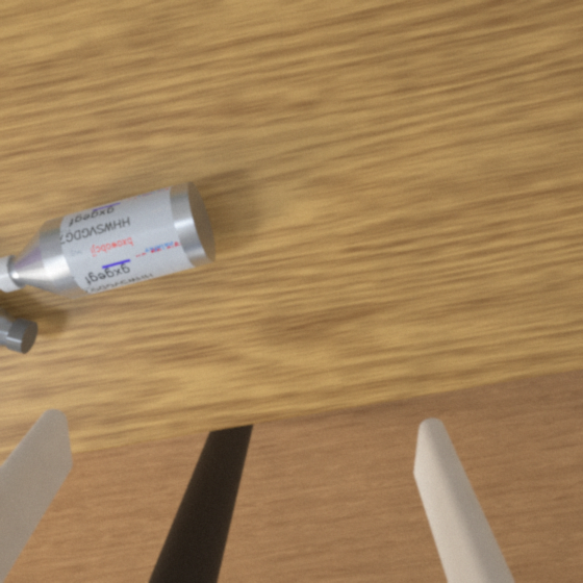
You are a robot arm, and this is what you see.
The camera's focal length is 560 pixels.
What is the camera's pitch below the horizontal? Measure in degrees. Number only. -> 80
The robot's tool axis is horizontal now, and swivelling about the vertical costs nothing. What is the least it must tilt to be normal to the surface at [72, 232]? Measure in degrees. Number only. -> 57
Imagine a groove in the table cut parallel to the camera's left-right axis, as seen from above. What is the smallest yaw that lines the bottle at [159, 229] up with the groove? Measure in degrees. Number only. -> 15
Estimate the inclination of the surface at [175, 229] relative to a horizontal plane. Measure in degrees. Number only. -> 1
